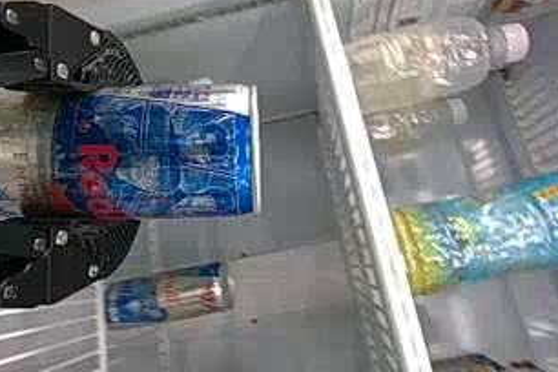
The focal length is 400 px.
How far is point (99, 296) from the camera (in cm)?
41.4
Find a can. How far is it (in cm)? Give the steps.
Pixel: (185, 294)
Opposite edges: (106, 309), (232, 284)
Apparent size = sqrt((232 - 106)^2 + (309 - 284)^2) = 128 px
Physical size ≈ 13.5 cm
Depth = focal length * physical size / apparent size = 400 * 13.5 / 128 = 42.2 cm
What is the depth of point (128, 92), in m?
0.15
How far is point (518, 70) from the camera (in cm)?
54.2
